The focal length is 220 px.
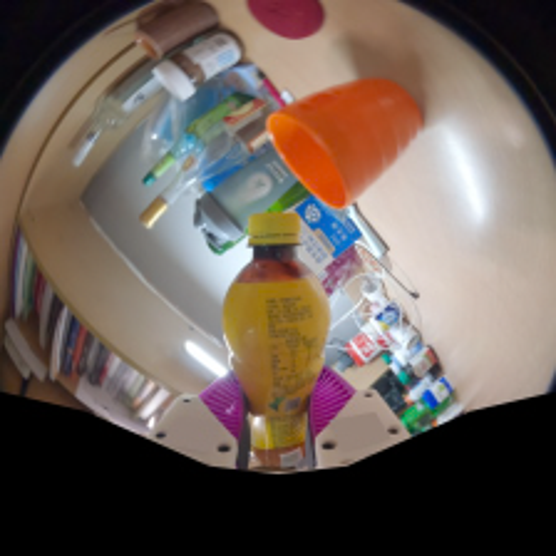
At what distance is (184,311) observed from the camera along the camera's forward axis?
0.68 metres

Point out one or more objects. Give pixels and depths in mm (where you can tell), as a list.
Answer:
- bottle [276, 323]
- orange cup [348, 137]: 87 mm

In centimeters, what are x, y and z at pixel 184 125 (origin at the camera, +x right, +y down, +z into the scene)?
(-16.3, -26.2, 27.8)

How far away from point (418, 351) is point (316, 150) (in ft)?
1.74

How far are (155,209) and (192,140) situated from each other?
13.1 cm

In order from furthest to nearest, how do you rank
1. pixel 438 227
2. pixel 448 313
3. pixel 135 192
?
pixel 135 192 → pixel 448 313 → pixel 438 227

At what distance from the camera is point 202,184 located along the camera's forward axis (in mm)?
322

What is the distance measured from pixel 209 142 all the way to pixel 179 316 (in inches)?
17.21

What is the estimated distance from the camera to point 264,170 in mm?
292

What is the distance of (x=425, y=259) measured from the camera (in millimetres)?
241

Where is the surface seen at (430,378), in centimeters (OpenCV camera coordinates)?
(42.4, 28.6, 44.2)

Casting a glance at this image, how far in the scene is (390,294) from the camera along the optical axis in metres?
0.48

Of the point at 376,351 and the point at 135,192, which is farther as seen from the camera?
the point at 376,351

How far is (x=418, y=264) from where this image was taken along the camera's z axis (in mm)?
269

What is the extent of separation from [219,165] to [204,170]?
0.084 ft

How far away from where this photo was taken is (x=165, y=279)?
623 millimetres

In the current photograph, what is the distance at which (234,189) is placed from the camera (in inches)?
11.66

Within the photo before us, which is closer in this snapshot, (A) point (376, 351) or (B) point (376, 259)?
(B) point (376, 259)
